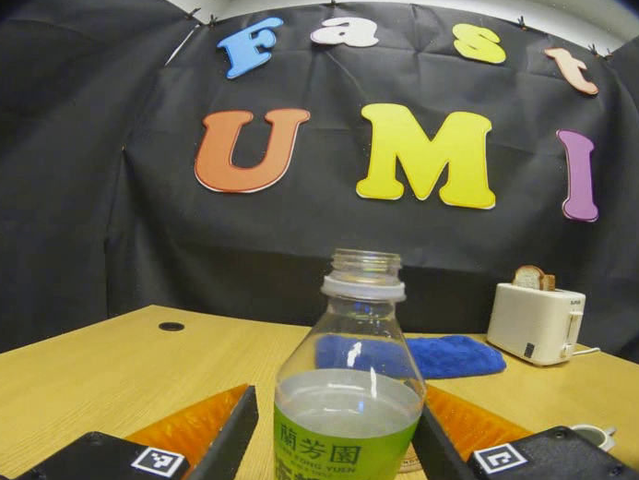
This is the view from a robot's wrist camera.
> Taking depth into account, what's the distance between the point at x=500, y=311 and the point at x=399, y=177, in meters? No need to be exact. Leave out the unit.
0.39
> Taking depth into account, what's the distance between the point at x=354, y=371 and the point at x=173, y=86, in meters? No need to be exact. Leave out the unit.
0.96
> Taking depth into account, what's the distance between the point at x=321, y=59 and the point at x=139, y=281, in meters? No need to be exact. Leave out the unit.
0.83
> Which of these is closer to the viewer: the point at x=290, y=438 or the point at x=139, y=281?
point at x=290, y=438
